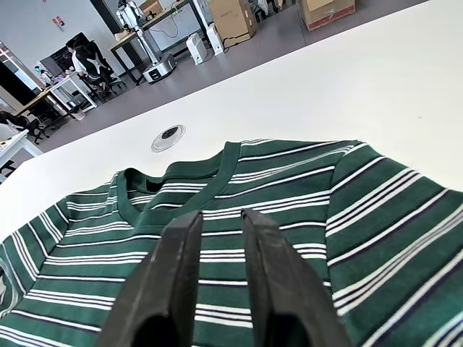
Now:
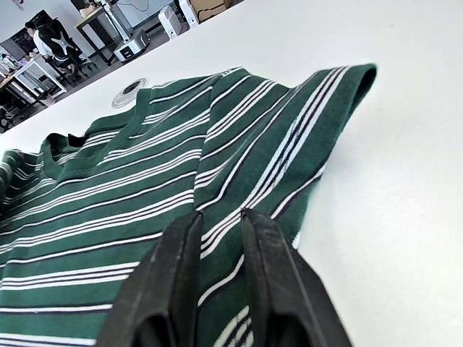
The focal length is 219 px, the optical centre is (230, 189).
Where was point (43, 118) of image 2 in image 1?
[84, 146]
